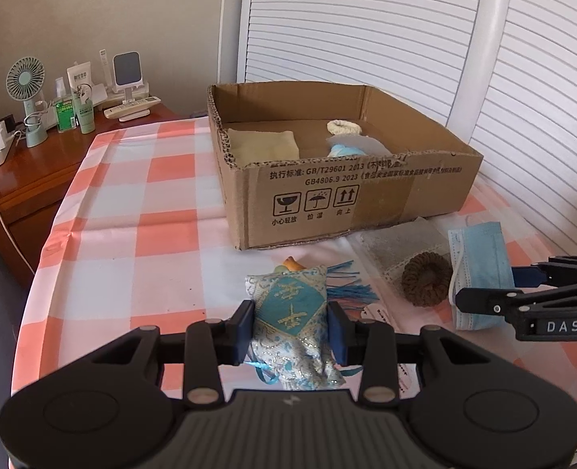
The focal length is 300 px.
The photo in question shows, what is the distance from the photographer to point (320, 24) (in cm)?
60.9

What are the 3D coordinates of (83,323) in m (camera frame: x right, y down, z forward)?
(-0.147, 0.063, 0.171)

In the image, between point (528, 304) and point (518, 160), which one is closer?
point (528, 304)

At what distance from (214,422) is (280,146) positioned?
1.019 feet

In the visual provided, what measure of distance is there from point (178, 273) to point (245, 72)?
911 millimetres

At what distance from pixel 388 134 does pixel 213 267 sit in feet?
1.075

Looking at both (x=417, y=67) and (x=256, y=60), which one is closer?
(x=417, y=67)

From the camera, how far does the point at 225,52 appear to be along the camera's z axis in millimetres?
871

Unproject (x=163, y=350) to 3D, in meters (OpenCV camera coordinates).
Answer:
(-0.041, 0.038, 0.088)

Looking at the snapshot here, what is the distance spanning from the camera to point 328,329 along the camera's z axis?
13.0cm

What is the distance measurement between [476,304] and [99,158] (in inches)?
17.26

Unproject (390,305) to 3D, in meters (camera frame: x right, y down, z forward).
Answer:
(0.076, 0.053, 0.212)

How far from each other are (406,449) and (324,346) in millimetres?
85

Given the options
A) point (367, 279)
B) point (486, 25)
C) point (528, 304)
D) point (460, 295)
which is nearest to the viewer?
point (528, 304)

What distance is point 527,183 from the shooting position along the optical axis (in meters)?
0.376

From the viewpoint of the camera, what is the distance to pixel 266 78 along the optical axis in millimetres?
844

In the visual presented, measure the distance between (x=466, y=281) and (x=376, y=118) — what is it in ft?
1.061

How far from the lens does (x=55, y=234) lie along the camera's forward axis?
0.228m

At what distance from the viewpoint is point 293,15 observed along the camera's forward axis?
25.69 inches

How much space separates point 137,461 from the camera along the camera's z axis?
36mm

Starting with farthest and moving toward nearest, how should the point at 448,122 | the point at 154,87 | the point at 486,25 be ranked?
1. the point at 154,87
2. the point at 448,122
3. the point at 486,25

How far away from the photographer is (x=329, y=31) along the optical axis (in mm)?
599

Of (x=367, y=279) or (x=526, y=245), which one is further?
(x=526, y=245)
